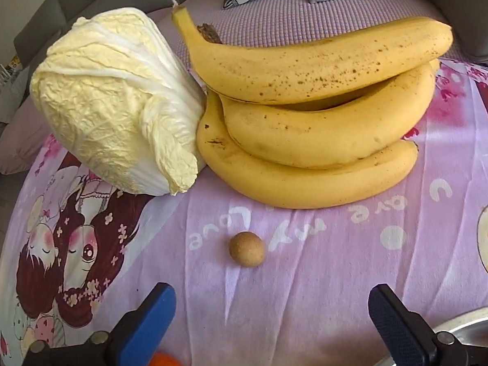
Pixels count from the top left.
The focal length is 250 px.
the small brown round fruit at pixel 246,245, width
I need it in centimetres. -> 2.5 centimetres
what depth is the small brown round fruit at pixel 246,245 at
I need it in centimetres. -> Close to 16.7 centimetres.
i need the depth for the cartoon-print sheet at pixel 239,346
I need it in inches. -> Estimated at 6.3 inches.
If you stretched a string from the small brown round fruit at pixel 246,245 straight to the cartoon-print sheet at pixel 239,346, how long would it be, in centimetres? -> Somewhere around 7.4 centimetres.
